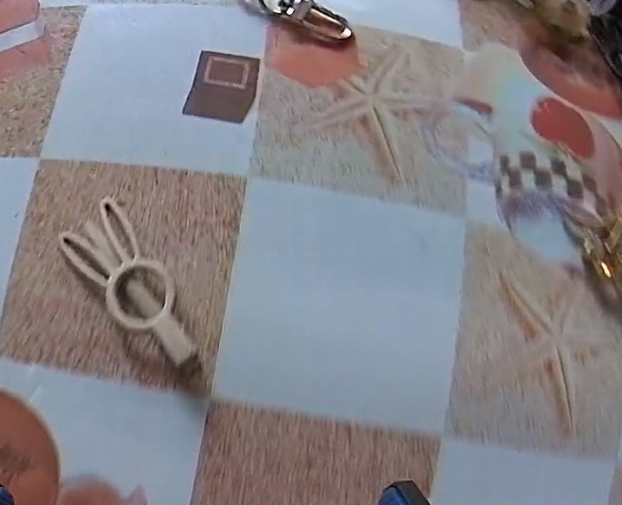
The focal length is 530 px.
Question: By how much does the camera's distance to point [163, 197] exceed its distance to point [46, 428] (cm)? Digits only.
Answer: 2.1

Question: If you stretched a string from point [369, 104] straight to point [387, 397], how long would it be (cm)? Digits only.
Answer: 8.8

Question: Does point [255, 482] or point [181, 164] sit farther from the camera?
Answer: point [181, 164]

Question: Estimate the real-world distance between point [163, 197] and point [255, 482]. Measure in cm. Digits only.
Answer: 8.4

